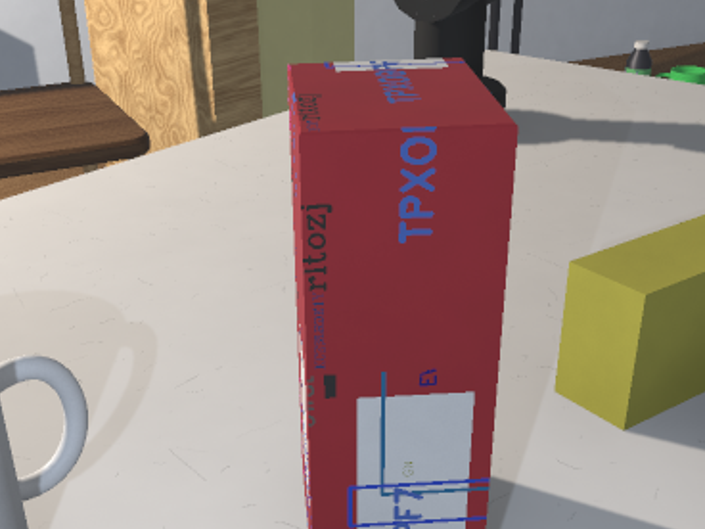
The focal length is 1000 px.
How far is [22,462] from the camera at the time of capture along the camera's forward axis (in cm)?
46.0

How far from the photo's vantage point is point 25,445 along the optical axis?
47.4 cm

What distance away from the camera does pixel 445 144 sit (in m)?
0.31

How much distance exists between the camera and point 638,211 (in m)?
0.75

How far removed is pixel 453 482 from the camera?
1.174 feet

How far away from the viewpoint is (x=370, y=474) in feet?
1.16

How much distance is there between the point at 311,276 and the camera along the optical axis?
0.32m
